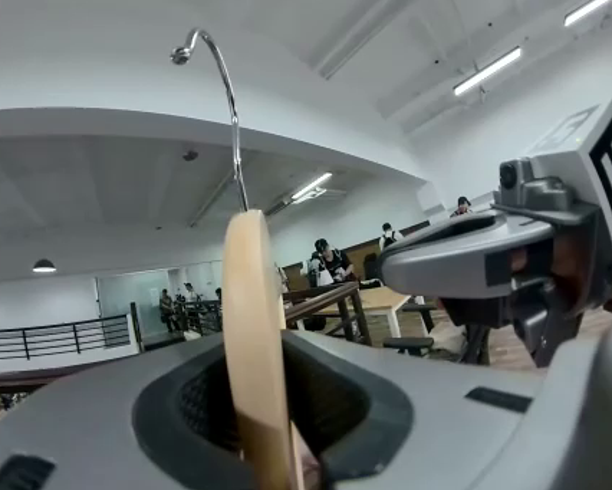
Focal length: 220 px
Which sits closer to the camera, the point at (374, 157) or the point at (323, 135), in this frame? Answer in a sentence. Checking the point at (374, 157) against the point at (323, 135), the one with less depth is the point at (323, 135).
How much greater is the camera distance to the point at (404, 118) than to the point at (109, 145)? (in metres) Answer in a sentence. The depth gap between the point at (109, 145) and the farther point at (404, 118) is 1.76 metres.
I want to know how far the point at (385, 138) is from the point at (447, 201). (in metres) Answer in a sentence. The distance from the point at (385, 138) to the point at (447, 201) is 1.98 metres.
Is it more than 1 metre from the camera to the point at (382, 59)? Answer yes or no. Yes.
Which would the camera see as farther away: the point at (447, 201) or the point at (385, 138)? Answer in a sentence. Depth comparison of the point at (447, 201) and the point at (385, 138): the farther is the point at (447, 201).
